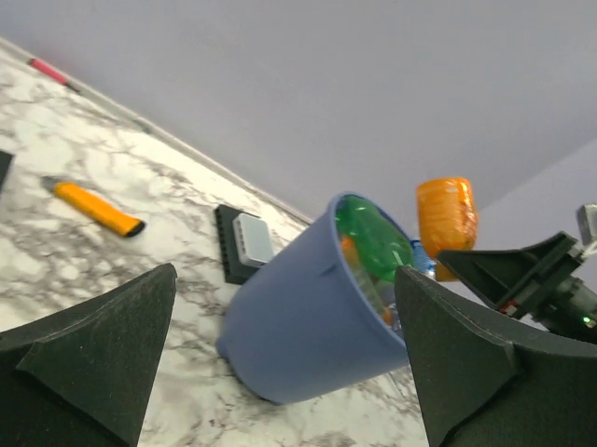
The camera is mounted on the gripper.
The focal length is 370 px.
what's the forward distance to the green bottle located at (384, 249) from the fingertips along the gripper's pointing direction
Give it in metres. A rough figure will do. 0.17 metres
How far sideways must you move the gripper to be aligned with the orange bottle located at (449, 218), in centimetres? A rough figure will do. 18 centimetres to the right
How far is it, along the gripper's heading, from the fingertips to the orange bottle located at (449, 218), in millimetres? 201 millimetres
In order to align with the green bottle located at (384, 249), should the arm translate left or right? Right
